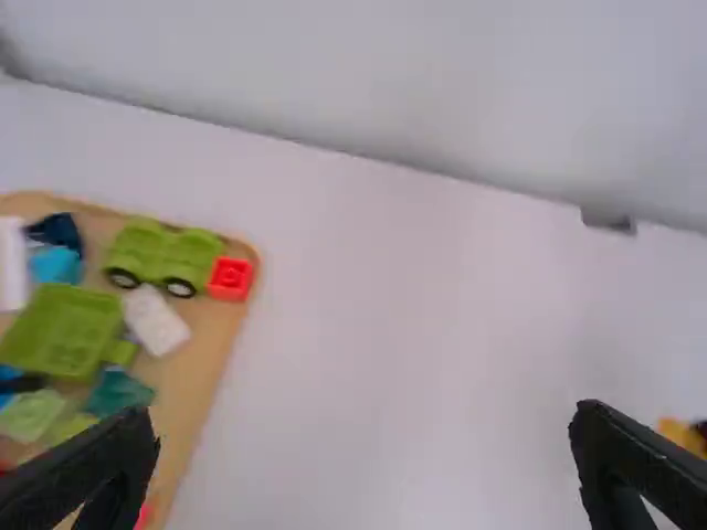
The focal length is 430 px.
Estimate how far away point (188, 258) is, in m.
0.38
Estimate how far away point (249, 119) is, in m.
0.54
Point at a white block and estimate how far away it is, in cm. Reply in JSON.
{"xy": [156, 321], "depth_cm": 35.1}
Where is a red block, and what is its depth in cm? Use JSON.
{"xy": [231, 279], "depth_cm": 37.3}
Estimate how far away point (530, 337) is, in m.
0.41
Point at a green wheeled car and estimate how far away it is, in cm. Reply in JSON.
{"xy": [165, 256], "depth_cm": 37.5}
